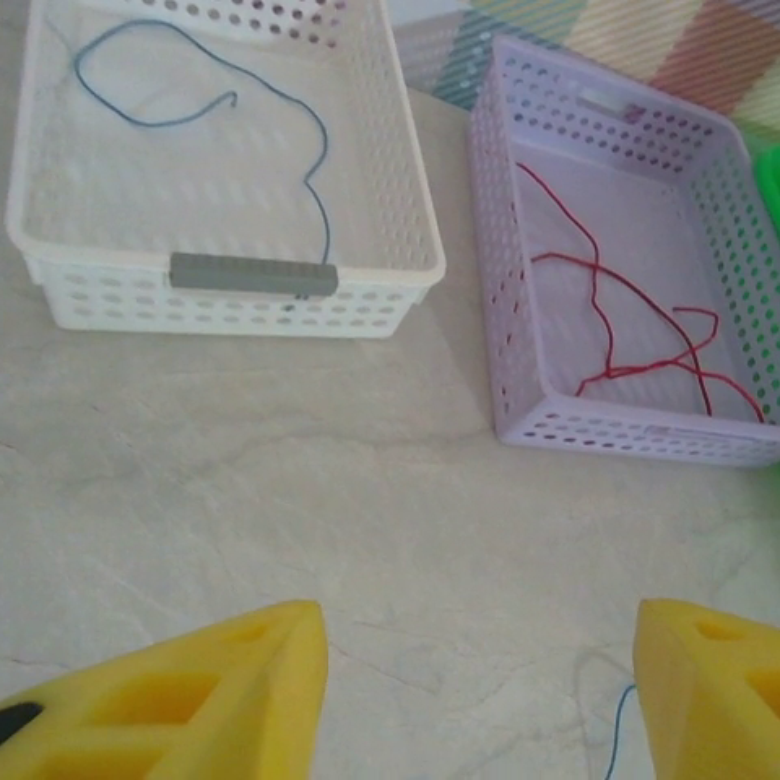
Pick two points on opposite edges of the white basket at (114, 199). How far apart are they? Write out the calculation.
Actual span ~ 21.0 cm
Opposite edges: (13, 169), (423, 169)
Span in pixels = 423 - 13 = 410 px
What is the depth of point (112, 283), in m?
0.309
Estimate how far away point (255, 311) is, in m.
0.356
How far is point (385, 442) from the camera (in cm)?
39.0
